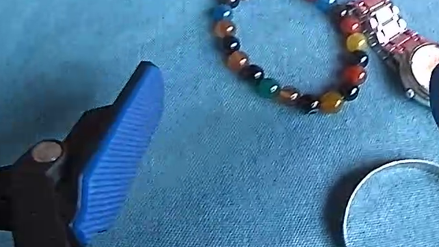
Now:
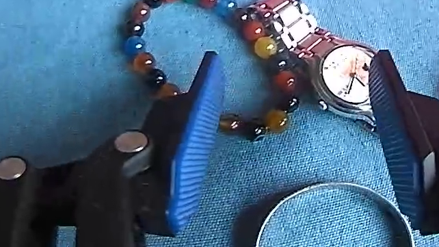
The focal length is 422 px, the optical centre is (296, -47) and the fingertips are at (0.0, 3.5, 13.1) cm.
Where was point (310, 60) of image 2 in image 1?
[401, 54]
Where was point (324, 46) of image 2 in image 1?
[412, 43]
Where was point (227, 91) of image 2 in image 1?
[322, 74]
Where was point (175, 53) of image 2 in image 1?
[277, 37]
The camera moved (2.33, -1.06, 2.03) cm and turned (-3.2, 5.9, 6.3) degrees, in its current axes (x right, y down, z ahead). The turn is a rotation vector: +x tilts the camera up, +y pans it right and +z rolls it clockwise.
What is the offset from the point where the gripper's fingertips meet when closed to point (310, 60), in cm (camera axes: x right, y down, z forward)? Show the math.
Same point in image 1: (401, 54)
Lens distortion: too large to triangulate
Depth by eye ≈ 14.5 cm
Right of the camera = (x − centre x) × depth / focal length = (310 − 296) × 14.5 / 422 = 0.5 cm
Down from the camera = (y − centre y) × depth / focal length = (60 − (-47)) × 14.5 / 422 = 3.7 cm
From the fingertips = (right, down, depth) − fingertips = (0.5, 3.7, 14.5) − (0.0, 3.5, 13.1) = (0.5, 0.2, 1.4) cm
Between the fingers? maybe
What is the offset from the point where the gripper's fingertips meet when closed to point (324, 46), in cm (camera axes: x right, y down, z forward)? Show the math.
Same point in image 1: (412, 43)
Lens distortion: too large to triangulate
Depth by eye ≈ 15.0 cm
Right of the camera = (x − centre x) × depth / focal length = (324 − 296) × 15.0 / 422 = 1.0 cm
Down from the camera = (y − centre y) × depth / focal length = (46 − (-47)) × 15.0 / 422 = 3.3 cm
From the fingertips = (right, down, depth) − fingertips = (1.0, 3.3, 15.0) − (0.0, 3.5, 13.1) = (1.0, -0.2, 1.9) cm
Between the fingers? no
